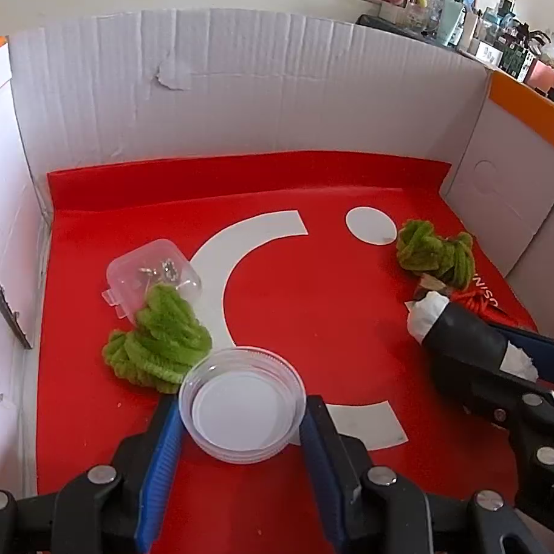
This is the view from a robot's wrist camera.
1. What size is the small fuzzy doll at (167, 341) along its longest edge? Answer in centimeters. Answer in JSON.
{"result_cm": 3.5}
2. Across, is the small fuzzy doll at (167, 341) bigger than 5 centimeters? Answer in JSON.
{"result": false}
3. What's the depth to the small fuzzy doll at (167, 341)? Answer in centimeters. Answer in JSON.
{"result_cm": 12.2}
